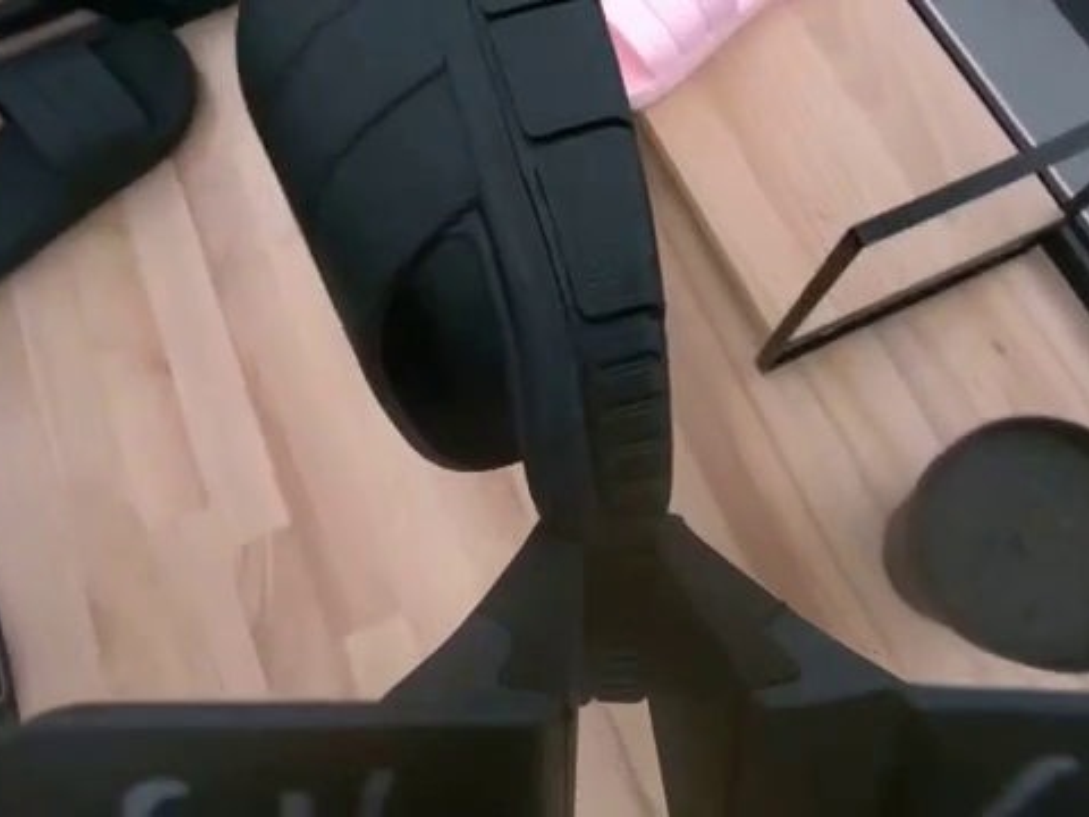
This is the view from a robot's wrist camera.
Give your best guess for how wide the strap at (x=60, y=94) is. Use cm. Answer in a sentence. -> I'd say 9.0 centimetres.
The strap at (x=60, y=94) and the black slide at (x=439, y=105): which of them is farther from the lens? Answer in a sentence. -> I think the strap.
